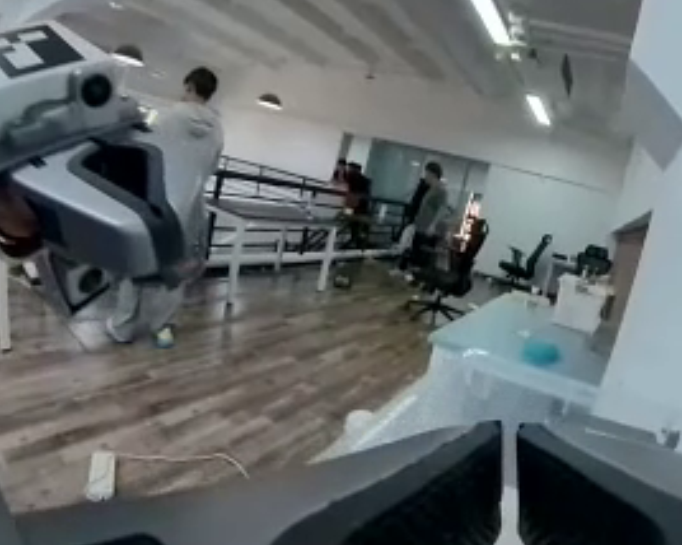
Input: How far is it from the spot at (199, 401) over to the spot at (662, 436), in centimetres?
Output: 206.4 cm
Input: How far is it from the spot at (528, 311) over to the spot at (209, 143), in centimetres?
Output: 190.5 cm
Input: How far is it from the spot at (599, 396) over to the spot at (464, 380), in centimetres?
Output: 16.7 cm
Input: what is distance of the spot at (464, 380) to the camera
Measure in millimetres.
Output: 445 mm
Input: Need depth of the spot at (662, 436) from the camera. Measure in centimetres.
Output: 32.6 cm
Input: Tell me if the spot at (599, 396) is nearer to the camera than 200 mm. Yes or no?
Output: no
